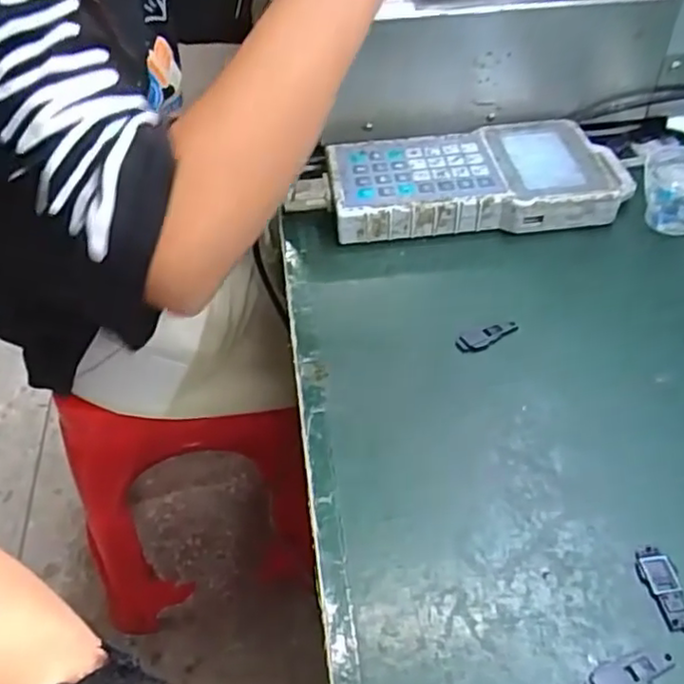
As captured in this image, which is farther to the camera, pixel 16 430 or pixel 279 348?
pixel 16 430

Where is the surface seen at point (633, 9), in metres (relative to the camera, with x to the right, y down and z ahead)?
(0.214, -0.244, 0.496)

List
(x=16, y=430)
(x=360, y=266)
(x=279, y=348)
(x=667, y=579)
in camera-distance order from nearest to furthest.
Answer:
(x=667, y=579) → (x=360, y=266) → (x=279, y=348) → (x=16, y=430)

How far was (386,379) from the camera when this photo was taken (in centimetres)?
40.5

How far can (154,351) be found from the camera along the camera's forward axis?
2.150 feet

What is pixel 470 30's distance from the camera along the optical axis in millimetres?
492

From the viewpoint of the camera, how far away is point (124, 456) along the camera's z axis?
0.79 meters

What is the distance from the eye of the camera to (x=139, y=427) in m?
0.75

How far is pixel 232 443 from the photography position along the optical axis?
0.80m

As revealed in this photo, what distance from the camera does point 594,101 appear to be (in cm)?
54.4

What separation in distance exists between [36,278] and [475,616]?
519 millimetres

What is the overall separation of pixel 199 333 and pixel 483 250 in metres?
0.29

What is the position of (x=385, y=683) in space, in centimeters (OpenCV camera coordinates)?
(1.9, 14.6, 28.9)

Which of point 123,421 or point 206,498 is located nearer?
point 123,421

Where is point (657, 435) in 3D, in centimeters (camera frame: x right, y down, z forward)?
(17.3, 5.1, 37.0)

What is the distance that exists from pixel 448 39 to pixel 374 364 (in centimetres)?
25.7

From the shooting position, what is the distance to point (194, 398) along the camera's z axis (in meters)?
0.72

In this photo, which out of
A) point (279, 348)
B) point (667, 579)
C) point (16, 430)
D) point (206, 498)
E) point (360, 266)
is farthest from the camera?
point (16, 430)

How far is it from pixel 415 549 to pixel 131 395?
1.492 feet

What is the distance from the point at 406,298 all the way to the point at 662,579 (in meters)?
0.22

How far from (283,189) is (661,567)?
0.931 feet

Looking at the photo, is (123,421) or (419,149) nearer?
(419,149)

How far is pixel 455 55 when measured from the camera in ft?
1.66
